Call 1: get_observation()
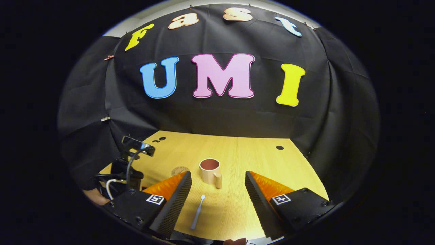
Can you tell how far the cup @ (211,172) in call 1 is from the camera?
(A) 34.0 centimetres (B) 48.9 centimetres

A

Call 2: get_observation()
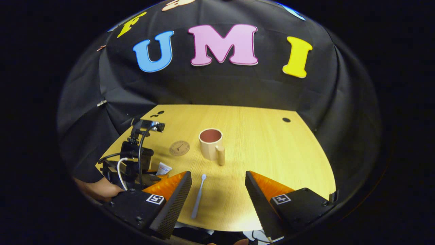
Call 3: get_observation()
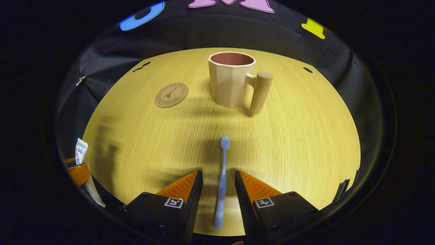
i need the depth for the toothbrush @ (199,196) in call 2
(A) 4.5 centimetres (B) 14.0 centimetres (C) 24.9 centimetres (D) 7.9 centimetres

C

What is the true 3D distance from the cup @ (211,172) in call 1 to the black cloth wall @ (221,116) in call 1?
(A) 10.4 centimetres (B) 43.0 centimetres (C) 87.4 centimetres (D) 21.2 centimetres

B

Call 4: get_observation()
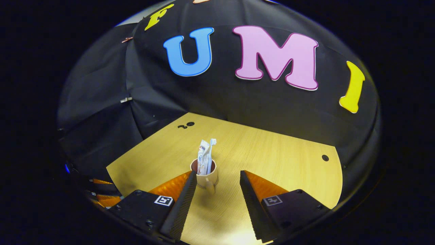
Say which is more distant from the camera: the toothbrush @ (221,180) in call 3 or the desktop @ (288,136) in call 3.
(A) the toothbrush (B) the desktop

B

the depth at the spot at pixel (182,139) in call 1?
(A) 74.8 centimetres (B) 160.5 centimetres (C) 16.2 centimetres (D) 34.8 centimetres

A

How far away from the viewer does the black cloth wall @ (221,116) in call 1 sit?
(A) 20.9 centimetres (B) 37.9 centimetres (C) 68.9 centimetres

C

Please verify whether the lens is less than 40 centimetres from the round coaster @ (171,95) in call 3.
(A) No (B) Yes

B

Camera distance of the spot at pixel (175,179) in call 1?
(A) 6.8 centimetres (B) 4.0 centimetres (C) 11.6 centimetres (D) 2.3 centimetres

C

